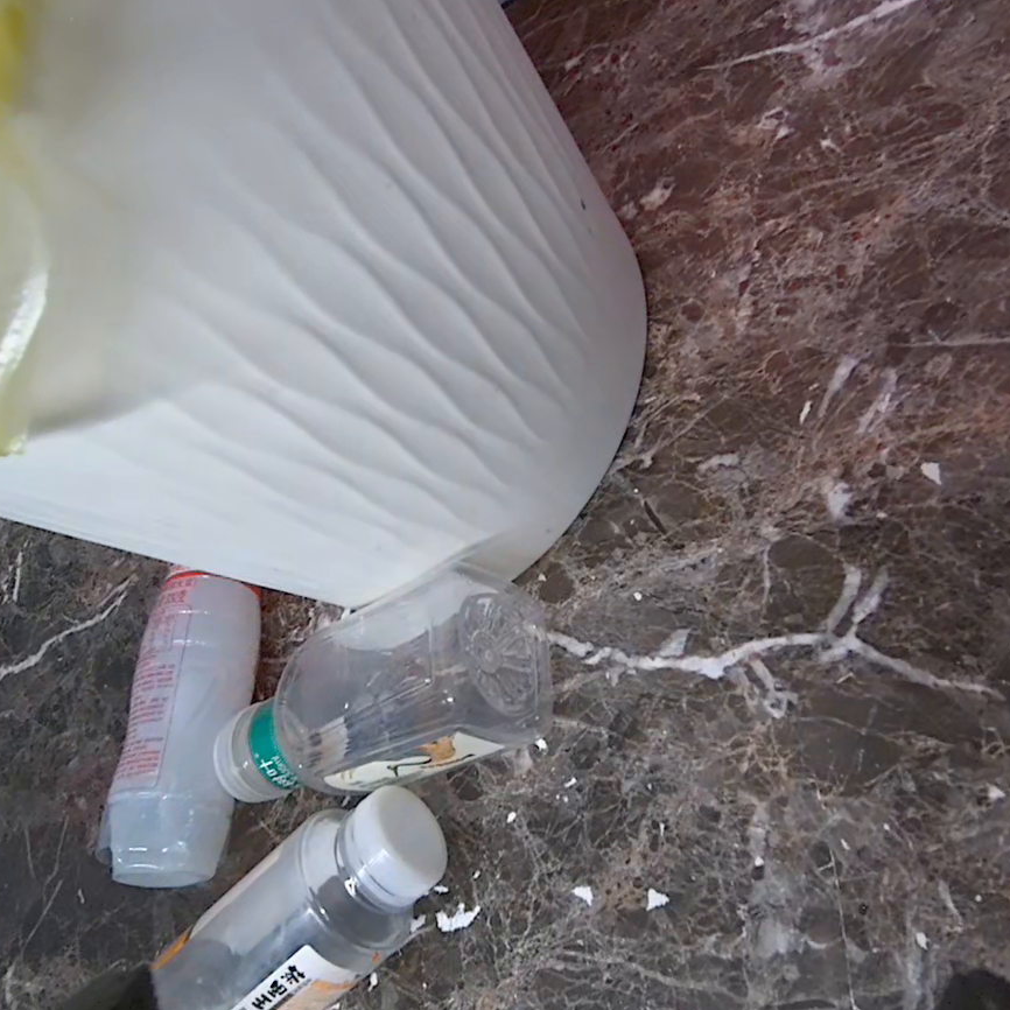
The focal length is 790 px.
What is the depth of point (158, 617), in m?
0.381
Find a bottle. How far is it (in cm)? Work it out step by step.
Location: (311, 921)
Edges: (231, 890), (330, 1004)
Size in pixels = √((330 − 231)² + (1004 − 890)²) = 151 px
True size ≈ 5.5 cm
Depth = focal length × true size ÷ size in pixels = 790 × 5.5 ÷ 151 = 28.8 cm
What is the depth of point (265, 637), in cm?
41.7
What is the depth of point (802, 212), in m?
0.316
